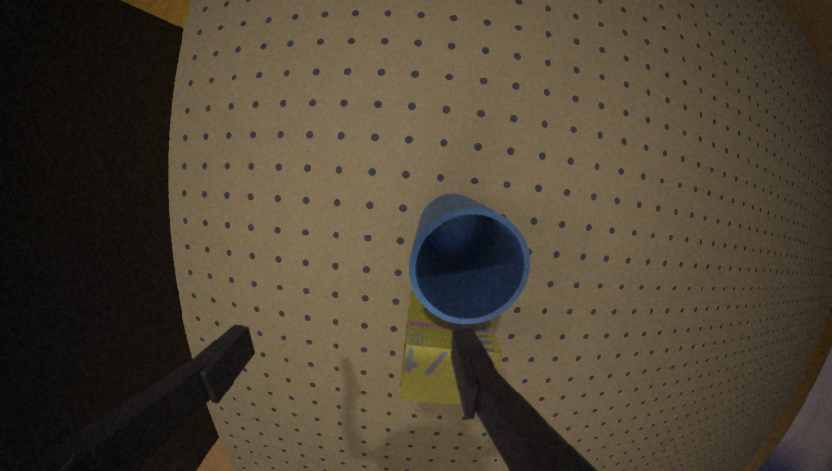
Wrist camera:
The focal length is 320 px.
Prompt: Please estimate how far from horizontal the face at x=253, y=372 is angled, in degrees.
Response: 0°

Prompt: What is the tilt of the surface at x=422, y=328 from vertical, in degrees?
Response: 0°

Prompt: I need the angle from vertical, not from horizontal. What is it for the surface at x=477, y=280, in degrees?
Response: 2°

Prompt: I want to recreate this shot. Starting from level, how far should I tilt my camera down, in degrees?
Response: 77°

